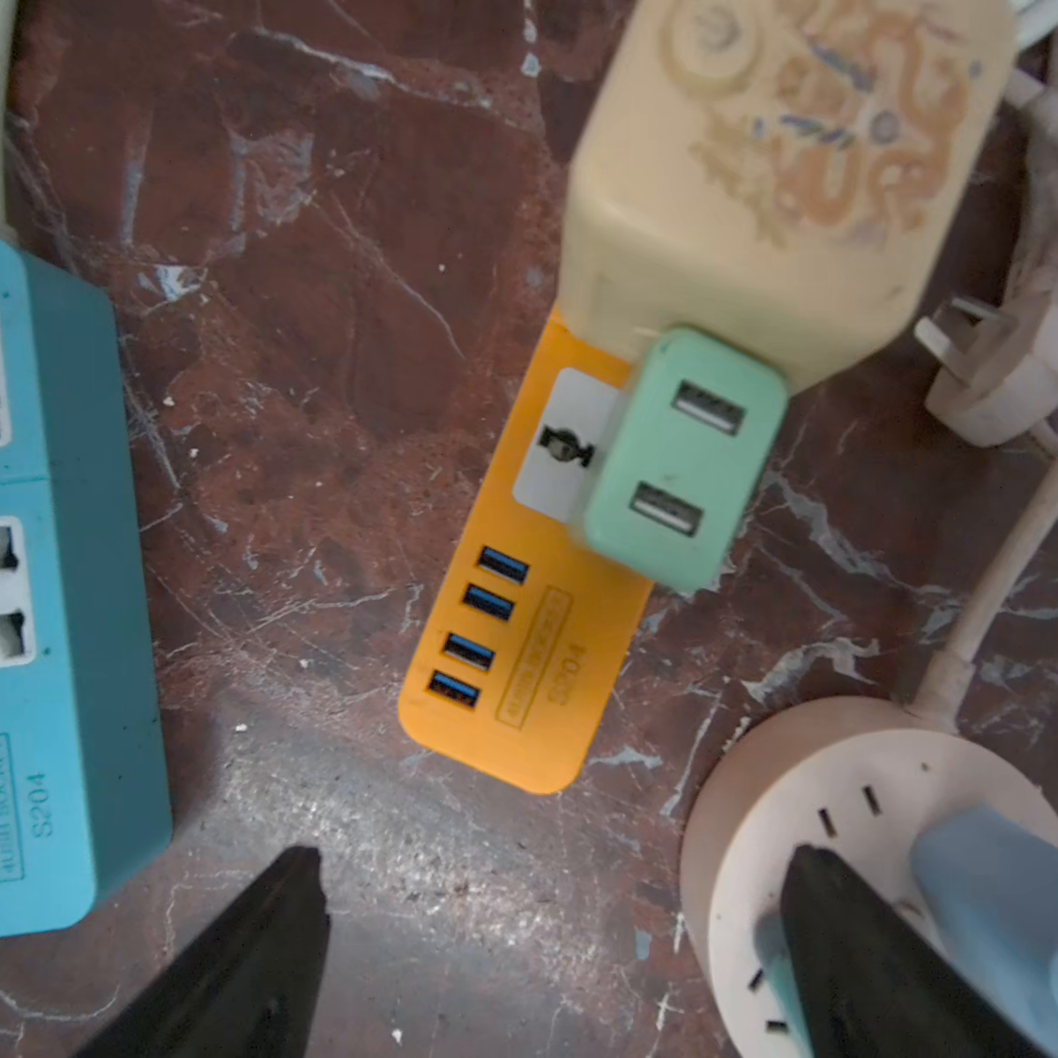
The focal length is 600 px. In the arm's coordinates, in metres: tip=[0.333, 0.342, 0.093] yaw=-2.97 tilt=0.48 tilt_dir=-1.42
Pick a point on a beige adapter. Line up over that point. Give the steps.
Beige adapter: at (782, 137)
Where the gripper would land: (556, 755)
Offset right in the picture: about 0.031 m
Offset up in the picture: about 0.105 m
Picture right, in the arm's axes = (cos(yaw), sin(yaw)) = (cos(-2.97), sin(-2.97)) = (-0.985, -0.171)
Picture up, in the arm's axes = (-sin(yaw), cos(yaw)) = (0.171, -0.985)
Move = offset right * picture right + offset up * picture up = 0.031 * (-0.985, -0.171) + 0.105 * (0.171, -0.985) = (-0.013, -0.109) m
Target = tip + move = (0.333, 0.342) + (-0.013, -0.109) = (0.320, 0.233) m
Length of the move = sqrt((-0.013)^2 + (-0.109)^2) = 0.110 m
Lined up to begin with (within 0.02 m)? 0.110 >= 0.02, so no
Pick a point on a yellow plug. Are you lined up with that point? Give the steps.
Yellow plug: at (535, 614)
Where the gripper would land: (556, 755)
Offset right in the picture: about -0.006 m
Offset up in the picture: about 0.032 m
Picture right, in the arm's axes = (cos(yaw), sin(yaw)) = (cos(-2.97), sin(-2.97)) = (-0.985, -0.171)
Picture up, in the arm's axes = (-sin(yaw), cos(yaw)) = (0.171, -0.985)
Move = offset right * picture right + offset up * picture up = -0.006 * (-0.985, -0.171) + 0.032 * (0.171, -0.985) = (0.011, -0.030) m
Target = tip + move = (0.333, 0.342) + (0.011, -0.030) = (0.344, 0.312) m
Length of the move = sqrt(0.011^2 + (-0.030)^2) = 0.032 m
Lined up (within 0.02 m)? 0.032 >= 0.02, so no
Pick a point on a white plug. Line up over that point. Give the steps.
White plug: at (1011, 354)
Where the gripper would land: (556, 755)
Offset right in the picture: about 0.115 m
Offset up in the picture: about 0.095 m
Picture right, in the arm's axes = (cos(yaw), sin(yaw)) = (cos(-2.97), sin(-2.97)) = (-0.985, -0.171)
Picture up, in the arm's axes = (-sin(yaw), cos(yaw)) = (0.171, -0.985)
Move = offset right * picture right + offset up * picture up = 0.115 * (-0.985, -0.171) + 0.095 * (0.171, -0.985) = (-0.097, -0.113) m
Target = tip + move = (0.333, 0.342) + (-0.097, -0.113) = (0.236, 0.229) m
Length of the move = sqrt((-0.097)^2 + (-0.113)^2) = 0.149 m
Lined up to begin with (within 0.02 m)? 0.149 >= 0.02, so no
